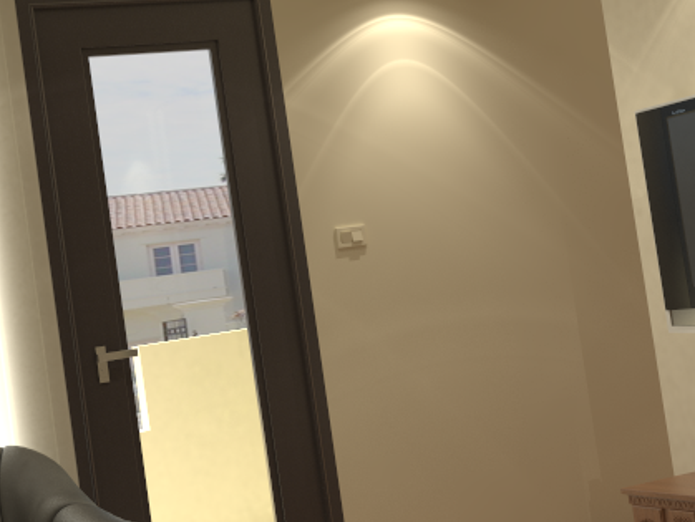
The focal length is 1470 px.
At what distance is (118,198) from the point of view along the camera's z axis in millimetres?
5402

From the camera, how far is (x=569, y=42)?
631 centimetres

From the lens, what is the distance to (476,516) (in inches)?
233

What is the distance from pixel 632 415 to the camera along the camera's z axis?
6.30 meters

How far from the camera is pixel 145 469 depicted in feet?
17.6

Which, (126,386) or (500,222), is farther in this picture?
(500,222)

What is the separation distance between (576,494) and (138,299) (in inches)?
80.2

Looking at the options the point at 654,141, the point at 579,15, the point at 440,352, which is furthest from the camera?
the point at 579,15

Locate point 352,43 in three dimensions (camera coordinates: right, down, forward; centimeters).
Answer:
(2, -86, 583)

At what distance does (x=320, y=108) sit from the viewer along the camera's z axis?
5.74 meters

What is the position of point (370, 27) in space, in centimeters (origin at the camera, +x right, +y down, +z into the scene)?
(9, -94, 587)

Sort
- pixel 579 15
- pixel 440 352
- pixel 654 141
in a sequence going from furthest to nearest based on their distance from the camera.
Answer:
pixel 579 15
pixel 440 352
pixel 654 141

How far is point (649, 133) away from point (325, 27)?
1.46m

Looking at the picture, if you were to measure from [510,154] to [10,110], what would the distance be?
2101mm

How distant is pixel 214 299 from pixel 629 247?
1904 mm

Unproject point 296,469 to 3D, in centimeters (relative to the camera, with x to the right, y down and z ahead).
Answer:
(-20, 79, 560)

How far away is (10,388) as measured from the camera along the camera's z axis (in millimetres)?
5098

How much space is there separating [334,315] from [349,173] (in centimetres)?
57

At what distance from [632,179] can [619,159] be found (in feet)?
3.78

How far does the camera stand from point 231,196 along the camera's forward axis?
5586 millimetres

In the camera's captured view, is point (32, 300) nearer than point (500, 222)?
Yes

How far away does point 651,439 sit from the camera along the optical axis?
249 inches

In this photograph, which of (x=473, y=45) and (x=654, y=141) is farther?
(x=473, y=45)
